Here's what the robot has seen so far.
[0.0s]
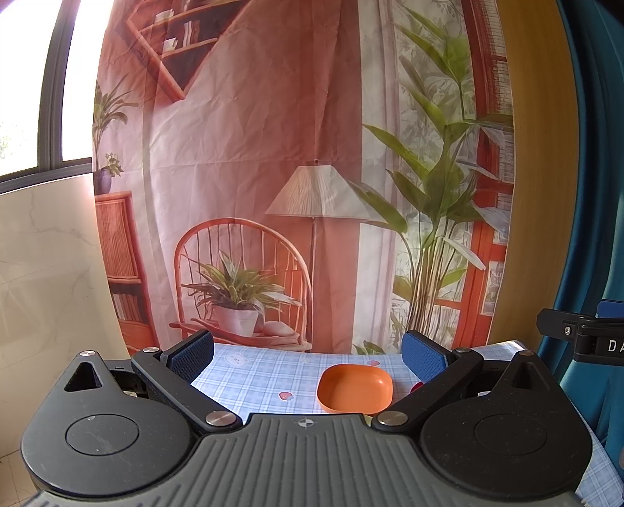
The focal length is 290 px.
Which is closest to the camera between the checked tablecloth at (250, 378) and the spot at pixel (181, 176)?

The checked tablecloth at (250, 378) sits closer.

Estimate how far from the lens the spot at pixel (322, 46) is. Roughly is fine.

I'd estimate 20 in.

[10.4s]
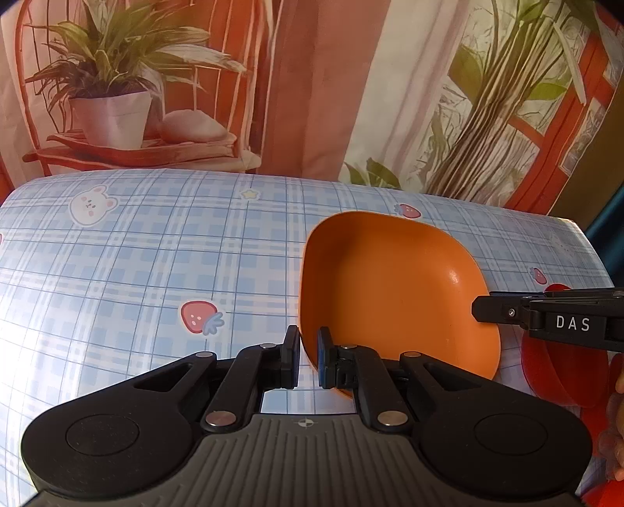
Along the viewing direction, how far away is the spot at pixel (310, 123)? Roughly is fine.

The spot at pixel (310, 123) sits about 13 in away.

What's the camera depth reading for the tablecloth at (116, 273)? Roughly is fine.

Approximately 7 in.

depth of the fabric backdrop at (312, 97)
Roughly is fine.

I'd estimate 12 in.

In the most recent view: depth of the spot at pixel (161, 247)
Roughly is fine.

About 8 in from the camera.

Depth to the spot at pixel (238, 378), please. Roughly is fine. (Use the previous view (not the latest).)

Roughly 23 in.

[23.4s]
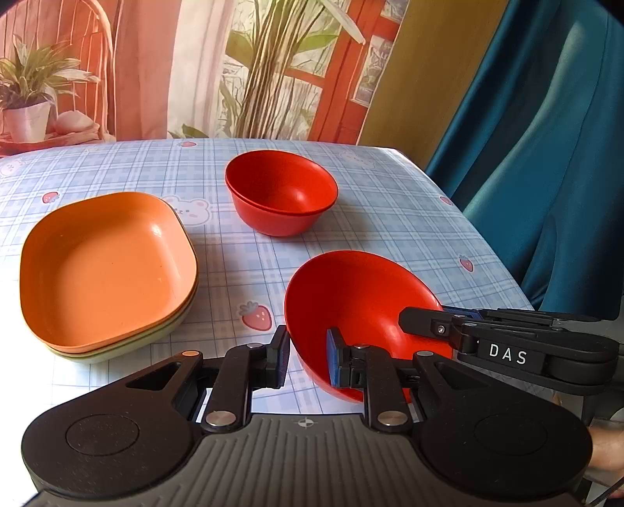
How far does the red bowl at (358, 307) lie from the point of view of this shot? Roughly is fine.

That's 8 in.

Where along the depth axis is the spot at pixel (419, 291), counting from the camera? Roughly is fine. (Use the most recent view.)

Around 8 in.

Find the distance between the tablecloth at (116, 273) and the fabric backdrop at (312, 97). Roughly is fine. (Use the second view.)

~11 in

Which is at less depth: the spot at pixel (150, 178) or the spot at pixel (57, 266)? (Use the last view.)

The spot at pixel (57, 266) sits closer.

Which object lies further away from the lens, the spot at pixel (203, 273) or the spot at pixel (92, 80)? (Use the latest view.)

The spot at pixel (92, 80) is more distant.

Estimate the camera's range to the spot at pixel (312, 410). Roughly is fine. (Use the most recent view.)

Its depth is about 7 in.

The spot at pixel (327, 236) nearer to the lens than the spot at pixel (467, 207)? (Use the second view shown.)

Yes

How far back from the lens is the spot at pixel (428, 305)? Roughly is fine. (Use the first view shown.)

The camera is 26 in from the spot at pixel (428, 305).

